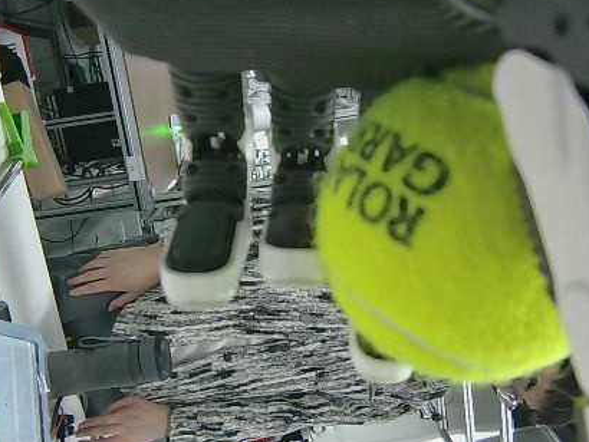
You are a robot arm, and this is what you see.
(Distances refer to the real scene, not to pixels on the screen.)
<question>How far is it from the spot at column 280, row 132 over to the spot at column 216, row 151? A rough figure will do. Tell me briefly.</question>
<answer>Approximately 2 centimetres.</answer>
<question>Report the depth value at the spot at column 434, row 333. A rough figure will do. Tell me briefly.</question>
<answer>About 10 centimetres.</answer>
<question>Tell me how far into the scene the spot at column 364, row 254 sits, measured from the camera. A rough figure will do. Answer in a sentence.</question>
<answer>It's about 10 centimetres away.</answer>
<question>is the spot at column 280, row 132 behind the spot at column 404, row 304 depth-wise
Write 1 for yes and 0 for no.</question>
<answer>1</answer>
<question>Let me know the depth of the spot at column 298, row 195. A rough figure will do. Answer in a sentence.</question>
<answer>It's roughly 19 centimetres from the lens.</answer>
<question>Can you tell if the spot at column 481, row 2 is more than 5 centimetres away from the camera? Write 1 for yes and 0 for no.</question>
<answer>1</answer>
